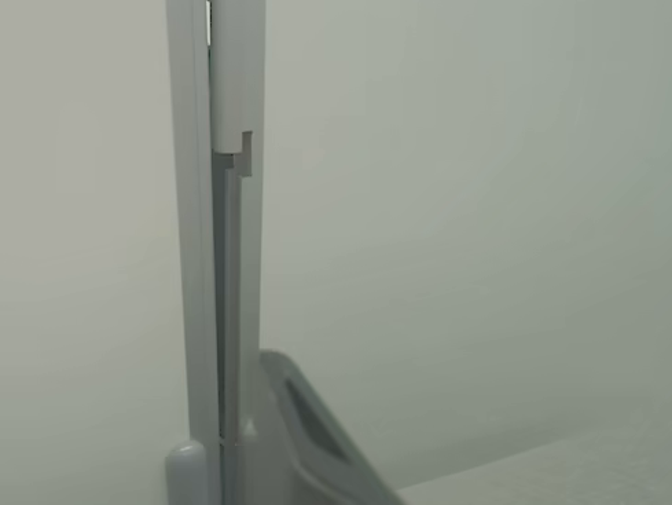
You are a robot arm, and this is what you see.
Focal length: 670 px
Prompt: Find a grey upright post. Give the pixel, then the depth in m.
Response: (217, 139), 0.51 m

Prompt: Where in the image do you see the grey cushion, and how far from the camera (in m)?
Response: I can't tell, because I don't see any grey cushion.

